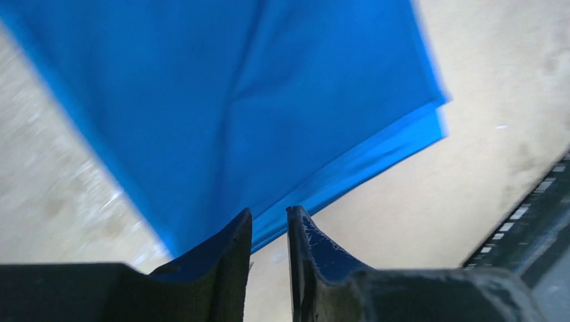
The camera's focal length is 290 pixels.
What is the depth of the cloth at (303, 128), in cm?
21.5
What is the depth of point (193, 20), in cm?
17.9
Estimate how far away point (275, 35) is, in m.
0.196
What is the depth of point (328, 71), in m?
0.214
